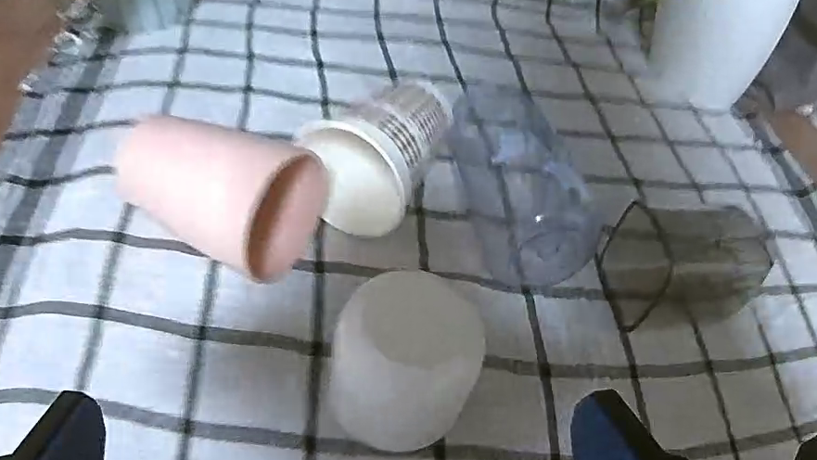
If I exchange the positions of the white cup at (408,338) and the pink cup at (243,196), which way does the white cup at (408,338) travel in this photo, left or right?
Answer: left
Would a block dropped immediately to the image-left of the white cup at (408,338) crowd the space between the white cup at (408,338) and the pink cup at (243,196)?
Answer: yes
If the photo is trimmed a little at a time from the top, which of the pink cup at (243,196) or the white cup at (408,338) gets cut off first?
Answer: the pink cup
